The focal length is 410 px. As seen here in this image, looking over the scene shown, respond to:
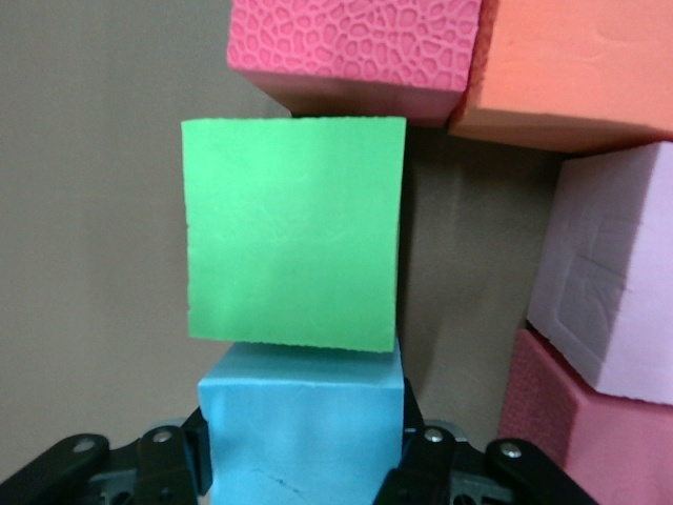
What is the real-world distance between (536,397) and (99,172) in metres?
0.194

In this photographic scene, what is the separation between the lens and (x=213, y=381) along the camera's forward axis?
0.117m

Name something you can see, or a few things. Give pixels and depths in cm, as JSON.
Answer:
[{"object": "light blue block", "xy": [306, 431], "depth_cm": 11.7}]

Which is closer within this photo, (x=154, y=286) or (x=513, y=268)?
(x=513, y=268)

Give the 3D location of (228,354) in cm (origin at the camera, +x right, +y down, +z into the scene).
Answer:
(-3.5, 3.1, 13.0)

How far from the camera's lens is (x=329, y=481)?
0.390 ft

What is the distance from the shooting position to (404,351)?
0.170 metres

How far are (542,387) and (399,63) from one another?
0.354ft

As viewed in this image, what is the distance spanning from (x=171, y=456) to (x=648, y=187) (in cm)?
13.2

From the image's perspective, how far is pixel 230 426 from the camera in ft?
0.388

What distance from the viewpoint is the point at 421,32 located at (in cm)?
9.5

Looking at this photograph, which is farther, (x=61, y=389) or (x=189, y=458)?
(x=61, y=389)

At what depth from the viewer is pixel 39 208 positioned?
0.184m

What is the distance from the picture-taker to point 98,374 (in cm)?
19.4

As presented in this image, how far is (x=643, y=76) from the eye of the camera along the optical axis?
0.295 ft

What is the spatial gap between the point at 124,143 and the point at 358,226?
4.93 inches

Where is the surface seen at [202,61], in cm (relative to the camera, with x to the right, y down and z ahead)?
(-5.5, -7.8, 16.2)

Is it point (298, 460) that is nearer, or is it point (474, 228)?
point (298, 460)
